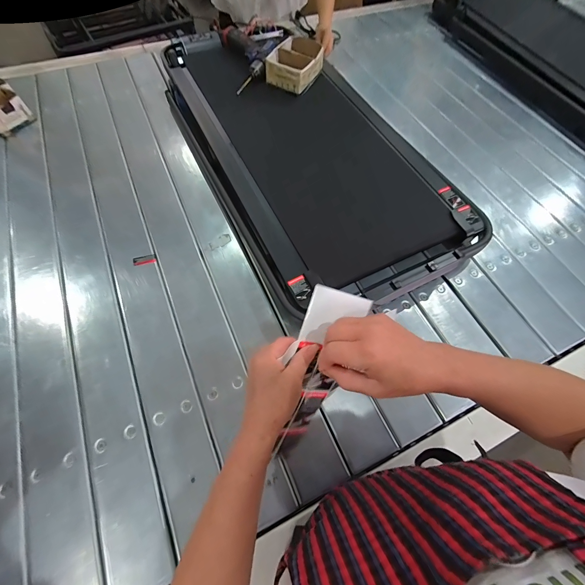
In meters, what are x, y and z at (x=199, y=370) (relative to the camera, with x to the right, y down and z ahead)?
(-0.183, 0.154, 0.555)

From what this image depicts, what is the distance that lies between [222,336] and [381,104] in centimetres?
102.6

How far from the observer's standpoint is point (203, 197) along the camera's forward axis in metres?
0.769

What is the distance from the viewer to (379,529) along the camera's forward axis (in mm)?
222

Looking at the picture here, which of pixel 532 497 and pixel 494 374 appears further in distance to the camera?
pixel 494 374

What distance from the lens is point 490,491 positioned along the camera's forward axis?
0.201 metres

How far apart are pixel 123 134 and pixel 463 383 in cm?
109.2

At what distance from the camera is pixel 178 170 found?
816 millimetres

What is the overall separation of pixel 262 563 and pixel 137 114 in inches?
47.41

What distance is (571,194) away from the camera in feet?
2.758

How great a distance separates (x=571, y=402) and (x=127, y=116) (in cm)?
124.1

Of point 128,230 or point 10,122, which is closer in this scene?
point 128,230

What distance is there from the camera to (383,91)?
106.9 centimetres

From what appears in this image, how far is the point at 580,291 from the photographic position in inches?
26.73

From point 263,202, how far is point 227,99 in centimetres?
42.5

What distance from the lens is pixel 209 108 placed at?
831 millimetres

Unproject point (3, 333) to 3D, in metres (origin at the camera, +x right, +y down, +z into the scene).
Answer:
(-0.603, 0.086, 0.589)

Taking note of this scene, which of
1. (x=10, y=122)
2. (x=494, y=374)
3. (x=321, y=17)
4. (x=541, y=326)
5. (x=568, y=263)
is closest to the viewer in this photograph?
(x=494, y=374)

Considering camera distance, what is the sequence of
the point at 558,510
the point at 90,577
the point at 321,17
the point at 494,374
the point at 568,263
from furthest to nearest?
the point at 321,17, the point at 568,263, the point at 90,577, the point at 494,374, the point at 558,510

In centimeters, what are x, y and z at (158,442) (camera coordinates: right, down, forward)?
(-23.8, 26.6, 50.0)

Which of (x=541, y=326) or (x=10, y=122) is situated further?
(x=10, y=122)

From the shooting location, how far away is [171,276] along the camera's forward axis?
653mm

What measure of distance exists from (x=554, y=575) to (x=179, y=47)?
4.473 ft
